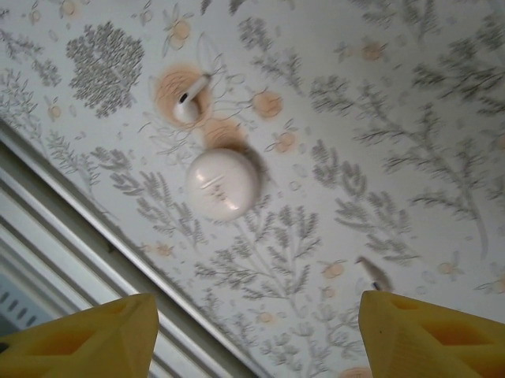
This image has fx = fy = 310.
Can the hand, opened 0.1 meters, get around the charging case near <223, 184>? Yep
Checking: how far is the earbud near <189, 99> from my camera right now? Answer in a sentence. The earbud near <189, 99> sits 0.196 meters from the camera.
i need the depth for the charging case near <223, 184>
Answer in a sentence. From the look of it, the charging case near <223, 184> is 0.198 meters from the camera.
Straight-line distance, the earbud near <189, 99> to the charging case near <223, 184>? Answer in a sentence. Going straight from the earbud near <189, 99> to the charging case near <223, 184> covers 0.058 meters.
